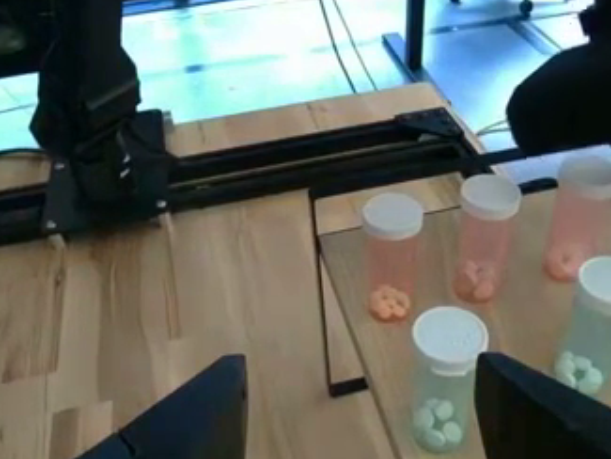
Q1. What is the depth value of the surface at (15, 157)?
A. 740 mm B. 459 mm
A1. A

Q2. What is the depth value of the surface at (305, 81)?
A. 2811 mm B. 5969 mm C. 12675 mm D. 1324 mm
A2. A

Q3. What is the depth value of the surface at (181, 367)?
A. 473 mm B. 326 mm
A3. A

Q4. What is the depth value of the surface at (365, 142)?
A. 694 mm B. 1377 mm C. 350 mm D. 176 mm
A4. A

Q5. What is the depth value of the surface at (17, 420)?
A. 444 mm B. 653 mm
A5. A

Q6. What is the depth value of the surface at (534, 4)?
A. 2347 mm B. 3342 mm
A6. B

